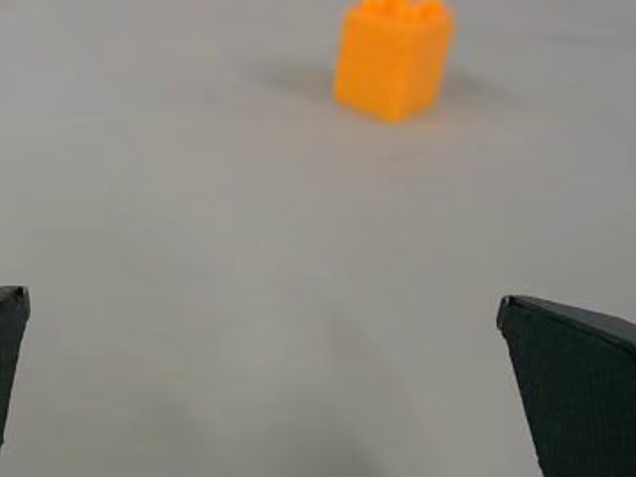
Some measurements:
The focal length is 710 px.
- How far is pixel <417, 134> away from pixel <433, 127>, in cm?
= 0.9
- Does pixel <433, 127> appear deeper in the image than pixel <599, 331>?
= Yes.
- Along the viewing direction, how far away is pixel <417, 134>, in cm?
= 25.5
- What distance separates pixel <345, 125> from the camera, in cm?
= 25.7
